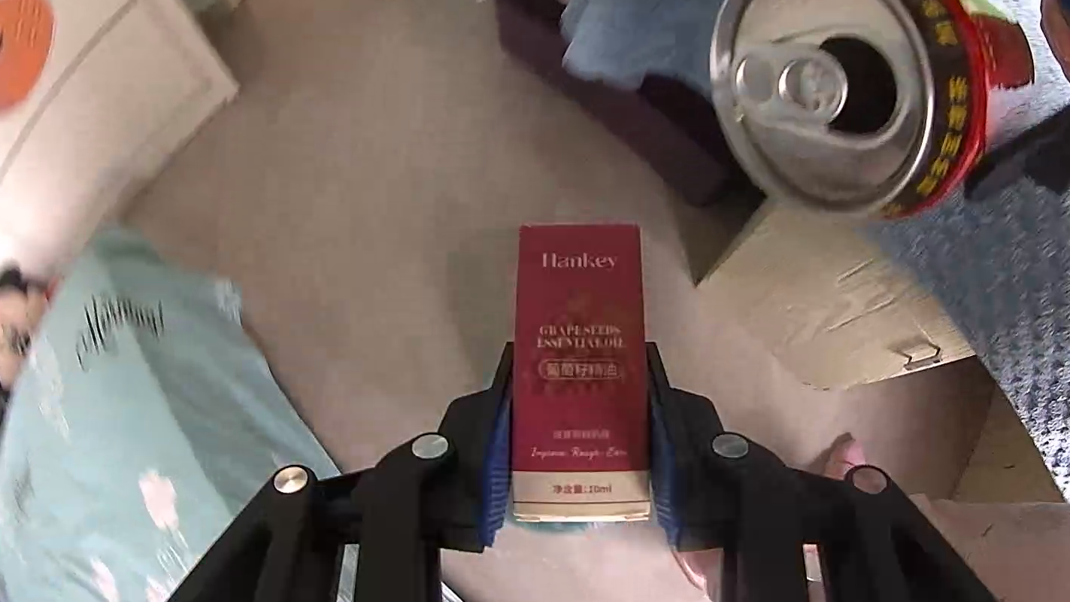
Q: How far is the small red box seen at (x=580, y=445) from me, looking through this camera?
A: 9.4 centimeters
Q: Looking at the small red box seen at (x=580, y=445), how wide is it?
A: 3.0 centimeters
